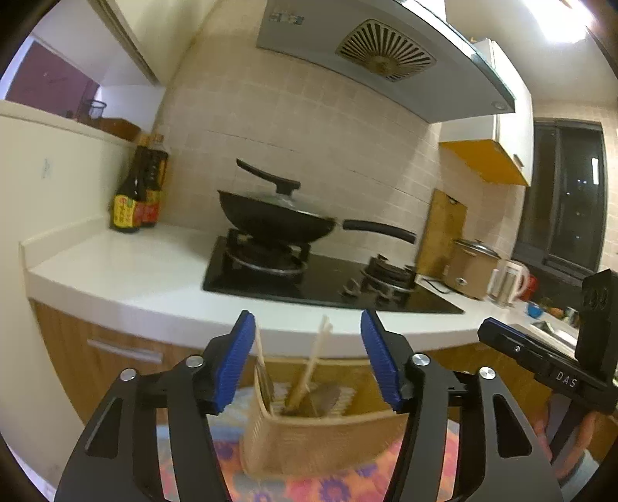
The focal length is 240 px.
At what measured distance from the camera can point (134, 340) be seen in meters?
0.268

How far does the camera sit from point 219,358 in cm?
8.0

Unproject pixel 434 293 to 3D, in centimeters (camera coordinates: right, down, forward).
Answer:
(44.7, 13.2, 75.5)

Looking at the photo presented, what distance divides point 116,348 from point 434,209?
4.271 feet

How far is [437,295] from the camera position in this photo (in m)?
0.744

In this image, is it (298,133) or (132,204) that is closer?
(132,204)

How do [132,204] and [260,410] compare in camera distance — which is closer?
[260,410]

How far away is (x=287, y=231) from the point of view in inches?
20.28

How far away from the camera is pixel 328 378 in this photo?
224mm

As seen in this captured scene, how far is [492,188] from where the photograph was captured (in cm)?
114.1

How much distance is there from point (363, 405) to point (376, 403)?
0.019 meters

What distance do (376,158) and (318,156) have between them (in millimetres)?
265

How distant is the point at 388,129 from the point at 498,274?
34.90 inches

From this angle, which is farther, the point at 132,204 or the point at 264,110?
the point at 264,110

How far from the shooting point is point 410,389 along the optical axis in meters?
0.067

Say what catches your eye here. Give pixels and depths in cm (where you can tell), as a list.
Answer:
- metal spoon-like bowl (328, 397): 23.3 cm
- floral pink-and-purple cloth (340, 488)

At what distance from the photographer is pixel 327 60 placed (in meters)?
0.705

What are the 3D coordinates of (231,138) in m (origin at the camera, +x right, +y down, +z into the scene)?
(-0.277, -0.420, 0.745)
